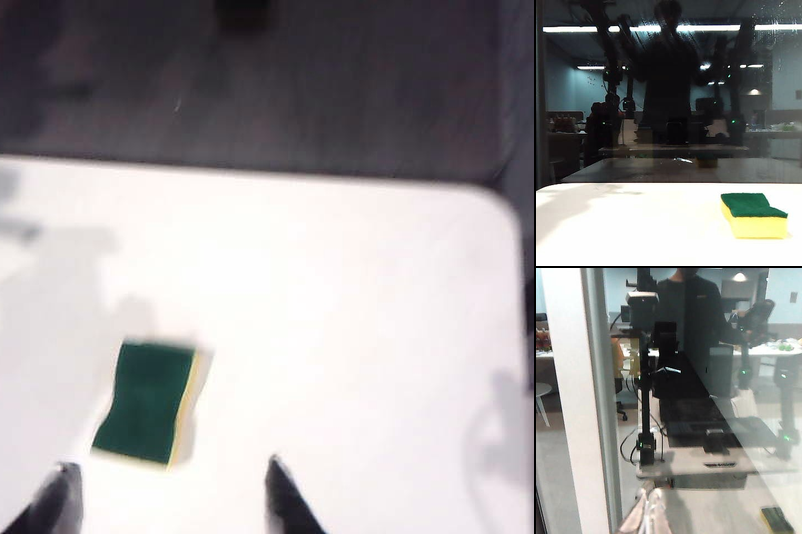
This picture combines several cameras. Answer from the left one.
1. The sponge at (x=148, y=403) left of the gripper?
yes
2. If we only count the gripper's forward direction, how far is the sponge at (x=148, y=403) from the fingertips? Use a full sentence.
In the gripper's forward direction, the gap from the tips to the sponge at (x=148, y=403) measures 25.0cm.
